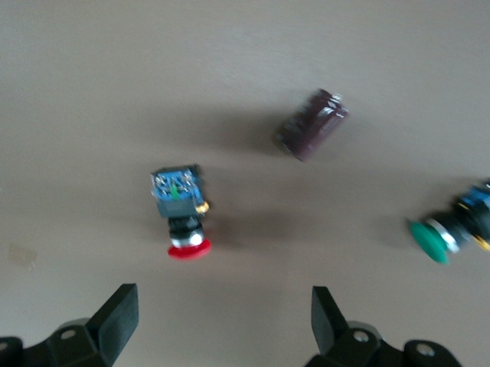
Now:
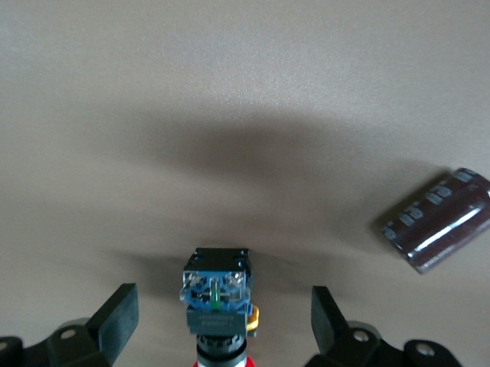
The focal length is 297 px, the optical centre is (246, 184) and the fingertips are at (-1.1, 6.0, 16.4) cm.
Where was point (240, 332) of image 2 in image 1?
[192, 213]
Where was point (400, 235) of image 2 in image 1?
[284, 136]
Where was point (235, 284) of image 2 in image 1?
[185, 180]
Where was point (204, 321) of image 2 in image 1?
[169, 207]
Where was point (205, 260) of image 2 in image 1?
[166, 169]
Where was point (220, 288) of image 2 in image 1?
[176, 184]
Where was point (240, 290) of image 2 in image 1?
[188, 184]
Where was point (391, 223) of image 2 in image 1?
[280, 130]
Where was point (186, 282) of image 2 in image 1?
[154, 182]
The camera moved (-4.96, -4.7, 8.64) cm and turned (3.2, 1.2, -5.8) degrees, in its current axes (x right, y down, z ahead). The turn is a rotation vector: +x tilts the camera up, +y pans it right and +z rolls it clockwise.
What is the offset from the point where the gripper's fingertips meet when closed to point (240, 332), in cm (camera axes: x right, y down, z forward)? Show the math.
In image 1: (192, 213)
Lens distortion: small
Without the rotation = (192, 213) rotated by (-3.2, -1.2, 5.8) degrees = (182, 224)
Shift in y = 224 - 332 = -108 px
Pixels from centre = 224 - 184 = 40 px
Depth = (focal length × move down - pixels from centre × move ahead) / shift = (297 × (-4.7) - 40 × 8.64) / (-108) = (-1395.9 - 345.6) / (-108) = -1741.5 / (-108) = 16.1 cm
Right of the camera = (x - centre x) × depth / focal length = (240 - 246) × 16.1 / 297 = -0.3 cm
Down from the camera = (y - centre y) × depth / focal length = (332 - 184) × 16.1 / 297 = 8.0 cm
From the fingertips = (right, down, depth) - fingertips = (-0.3, 8.0, 16.1) - (-1.1, 6.0, 16.4) = (0.8, 2.0, -0.3) cm
Between the fingers? no
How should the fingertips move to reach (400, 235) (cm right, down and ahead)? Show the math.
In image 1: (284, 136)
Lens distortion: small
Without the rotation = (284, 136) rotated by (-3.2, -1.2, 5.8) degrees = (281, 157)
Shift in x = 281 - 400 = -119 px
Pixels from centre = 281 - 246 = 35 px
Depth = (focal length × move right - pixels from centre × move ahead) / shift = (297 × (-4.96) - 35 × 8.64) / (-119) = (-1473.12 - 302.4) / (-119) = -1775.52 / (-119) = 14.9 cm
Right of the camera = (x - centre x) × depth / focal length = (400 - 246) × 14.9 / 297 = 7.7 cm
Down from the camera = (y - centre y) × depth / focal length = (235 - 184) × 14.9 / 297 = 2.6 cm
From the fingertips = (right, down, depth) - fingertips = (7.7, 2.6, 14.9) - (-1.1, 6.0, 16.4) = (8.8, -3.4, -1.5) cm
Between the fingers? no
